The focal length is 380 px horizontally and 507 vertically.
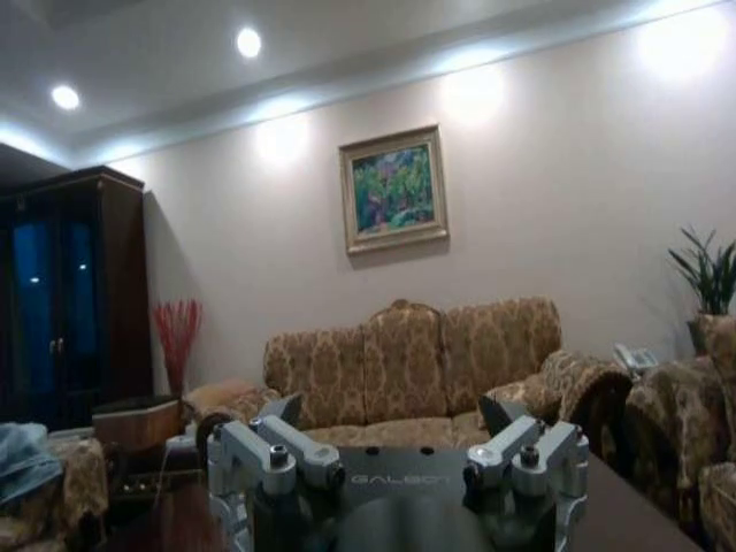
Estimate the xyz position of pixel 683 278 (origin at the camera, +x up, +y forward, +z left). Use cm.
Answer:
(2.2, 254.6, -214.3)

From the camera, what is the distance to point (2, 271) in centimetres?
308.8

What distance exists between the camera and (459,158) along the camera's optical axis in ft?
9.392

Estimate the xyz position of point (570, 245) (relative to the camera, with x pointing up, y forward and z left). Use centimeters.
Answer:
(20.4, 268.2, -143.7)

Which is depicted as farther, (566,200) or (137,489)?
(566,200)

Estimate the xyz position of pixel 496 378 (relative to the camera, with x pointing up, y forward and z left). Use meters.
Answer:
(-0.452, 2.351, -0.785)

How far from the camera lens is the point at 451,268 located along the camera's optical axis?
283.6cm

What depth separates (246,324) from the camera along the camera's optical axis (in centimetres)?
309.5

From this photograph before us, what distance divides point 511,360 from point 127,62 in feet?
10.229

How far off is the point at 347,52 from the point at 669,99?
2344 millimetres

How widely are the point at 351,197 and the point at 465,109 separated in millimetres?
1013

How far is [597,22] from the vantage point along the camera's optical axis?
8.837 feet

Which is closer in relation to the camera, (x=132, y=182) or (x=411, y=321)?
(x=411, y=321)

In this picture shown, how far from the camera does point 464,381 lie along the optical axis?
239.8 cm

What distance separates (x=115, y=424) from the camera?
7.729 ft

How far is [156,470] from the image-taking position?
226.6 cm

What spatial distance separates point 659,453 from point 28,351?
4.251 metres

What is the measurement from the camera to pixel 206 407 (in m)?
2.486

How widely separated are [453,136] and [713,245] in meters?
1.850

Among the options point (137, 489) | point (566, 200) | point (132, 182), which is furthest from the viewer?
point (132, 182)

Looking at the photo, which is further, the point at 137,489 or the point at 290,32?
the point at 290,32

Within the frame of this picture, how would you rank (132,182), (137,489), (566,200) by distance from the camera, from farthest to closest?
(132,182) > (566,200) > (137,489)

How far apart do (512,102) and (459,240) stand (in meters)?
0.872
